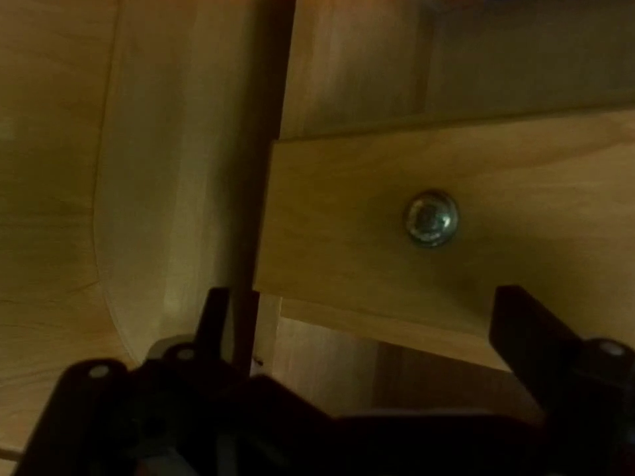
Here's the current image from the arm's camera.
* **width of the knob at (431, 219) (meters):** 0.018
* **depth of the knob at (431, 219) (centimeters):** 17.5
